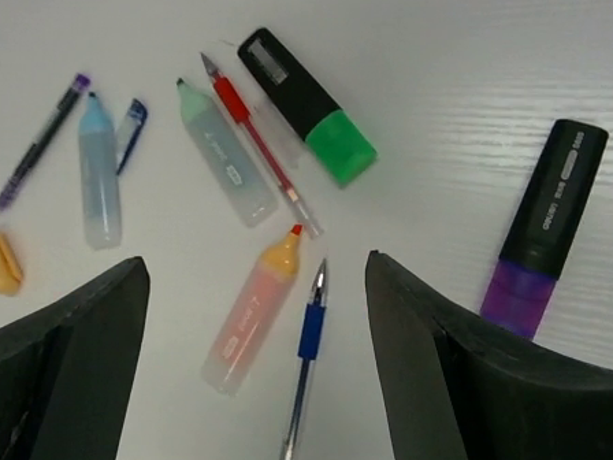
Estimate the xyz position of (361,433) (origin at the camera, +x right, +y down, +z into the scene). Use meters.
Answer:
(0.028, 0.104, 0.286)

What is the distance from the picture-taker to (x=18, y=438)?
7.5 centimetres

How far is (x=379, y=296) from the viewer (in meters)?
0.134

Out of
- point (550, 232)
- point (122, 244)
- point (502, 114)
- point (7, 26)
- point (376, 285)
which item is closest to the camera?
point (376, 285)

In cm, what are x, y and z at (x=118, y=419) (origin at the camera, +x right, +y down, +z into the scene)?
(-4.3, 4.3, 12.2)

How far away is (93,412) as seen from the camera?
0.345 ft

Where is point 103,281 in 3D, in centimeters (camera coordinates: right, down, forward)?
(-4.6, 1.2, 12.0)

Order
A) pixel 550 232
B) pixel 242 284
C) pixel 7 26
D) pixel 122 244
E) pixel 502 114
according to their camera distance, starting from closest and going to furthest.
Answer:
1. pixel 550 232
2. pixel 502 114
3. pixel 242 284
4. pixel 122 244
5. pixel 7 26

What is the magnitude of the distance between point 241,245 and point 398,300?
0.678 ft

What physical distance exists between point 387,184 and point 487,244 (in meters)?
0.058

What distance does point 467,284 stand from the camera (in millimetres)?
273

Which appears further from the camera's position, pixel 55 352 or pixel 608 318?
pixel 608 318

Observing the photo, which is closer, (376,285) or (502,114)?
(376,285)

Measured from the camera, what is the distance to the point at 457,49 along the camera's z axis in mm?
279

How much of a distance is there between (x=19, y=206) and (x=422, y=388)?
353mm

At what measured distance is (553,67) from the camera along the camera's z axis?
264 millimetres

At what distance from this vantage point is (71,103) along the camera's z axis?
0.353 m

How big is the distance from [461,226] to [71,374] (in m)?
0.218

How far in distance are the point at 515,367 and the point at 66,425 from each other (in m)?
0.072

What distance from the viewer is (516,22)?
270mm

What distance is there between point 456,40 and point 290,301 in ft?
0.537

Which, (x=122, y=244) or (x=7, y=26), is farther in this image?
(x=7, y=26)

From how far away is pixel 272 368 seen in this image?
0.303 metres
